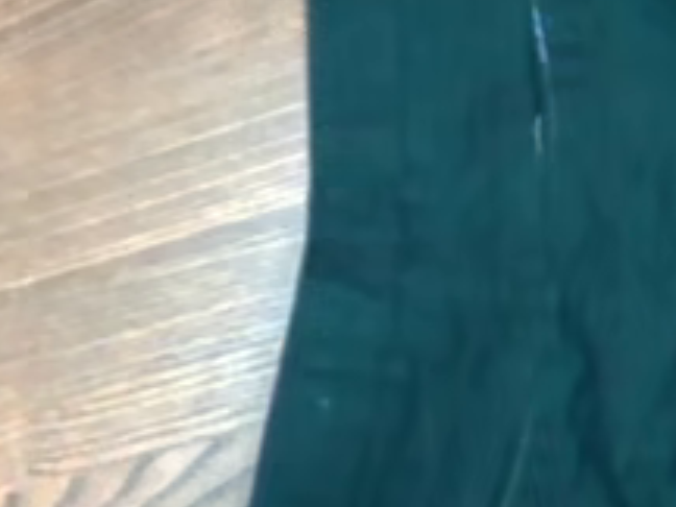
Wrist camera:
Depth to the surface at (596, 311), please. [cm] Number only.
Answer:
42.4
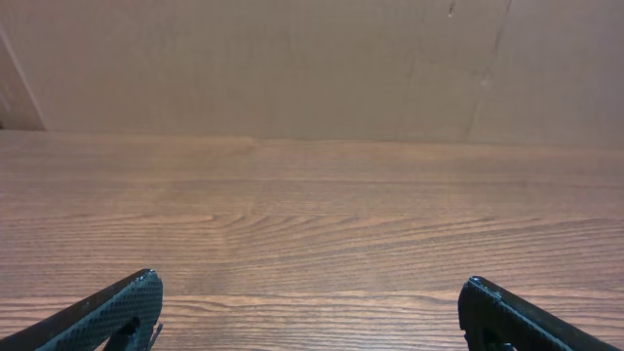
Depth to the surface at (541, 56), please. [cm] Number only.
Answer:
57.0
